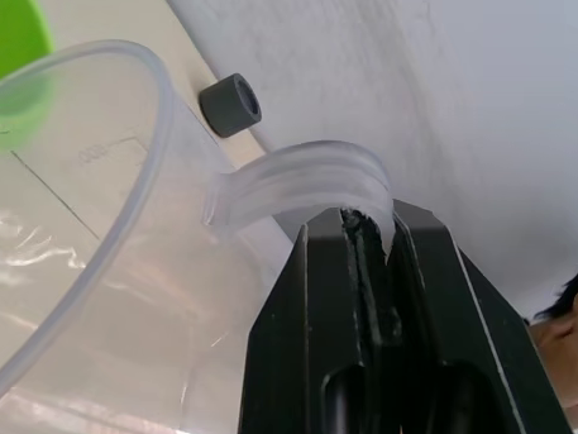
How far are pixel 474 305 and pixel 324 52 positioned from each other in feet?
1.973

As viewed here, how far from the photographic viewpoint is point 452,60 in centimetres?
62.4

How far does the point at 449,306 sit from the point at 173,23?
601 mm

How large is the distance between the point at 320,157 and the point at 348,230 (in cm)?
1.7

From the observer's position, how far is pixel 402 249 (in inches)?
2.71

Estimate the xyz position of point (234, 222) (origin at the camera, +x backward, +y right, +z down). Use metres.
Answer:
(-0.092, -0.010, 0.001)

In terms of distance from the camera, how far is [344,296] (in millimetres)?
62

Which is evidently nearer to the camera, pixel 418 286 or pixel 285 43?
pixel 418 286

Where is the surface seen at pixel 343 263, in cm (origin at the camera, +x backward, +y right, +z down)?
(-6.7, 0.7, 0.6)

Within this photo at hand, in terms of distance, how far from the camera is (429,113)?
66.5 cm

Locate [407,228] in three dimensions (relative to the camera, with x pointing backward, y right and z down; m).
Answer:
(-0.072, 0.017, 0.002)

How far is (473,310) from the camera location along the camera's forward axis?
6.0cm

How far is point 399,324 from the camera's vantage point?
0.063 m

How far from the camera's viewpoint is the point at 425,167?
2.344 ft

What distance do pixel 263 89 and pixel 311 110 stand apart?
0.227 feet

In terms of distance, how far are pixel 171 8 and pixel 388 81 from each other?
27.9cm

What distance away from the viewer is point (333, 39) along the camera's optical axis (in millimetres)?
614

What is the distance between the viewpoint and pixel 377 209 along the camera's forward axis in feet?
0.253

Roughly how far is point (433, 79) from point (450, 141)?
98 mm

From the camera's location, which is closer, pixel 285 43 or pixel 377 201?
pixel 377 201
